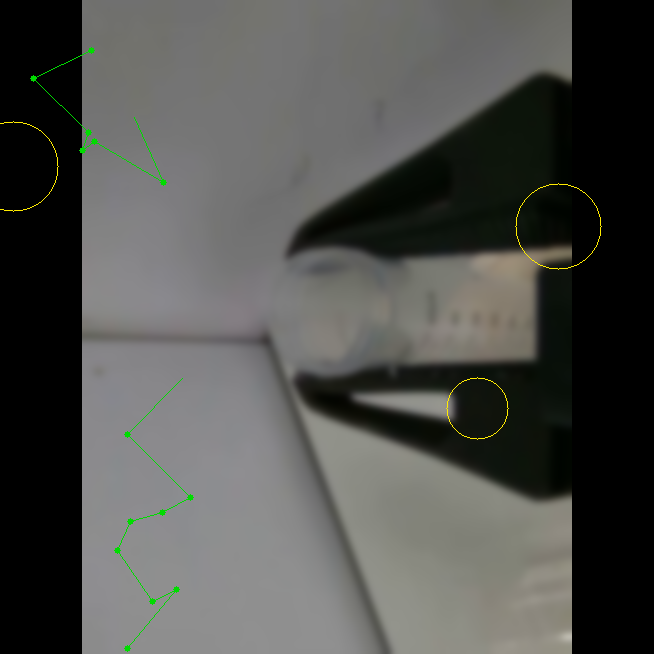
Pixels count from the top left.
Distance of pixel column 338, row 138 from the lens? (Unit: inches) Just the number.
7.2
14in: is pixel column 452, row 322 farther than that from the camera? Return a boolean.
false
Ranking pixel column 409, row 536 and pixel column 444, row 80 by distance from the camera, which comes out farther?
pixel column 409, row 536
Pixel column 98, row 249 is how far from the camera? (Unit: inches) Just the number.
7.3
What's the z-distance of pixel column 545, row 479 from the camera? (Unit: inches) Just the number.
3.7
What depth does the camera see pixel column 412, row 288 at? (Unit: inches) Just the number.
6.1
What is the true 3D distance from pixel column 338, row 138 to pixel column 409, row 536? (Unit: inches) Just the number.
8.6
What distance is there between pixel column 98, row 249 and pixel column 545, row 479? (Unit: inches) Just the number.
6.8
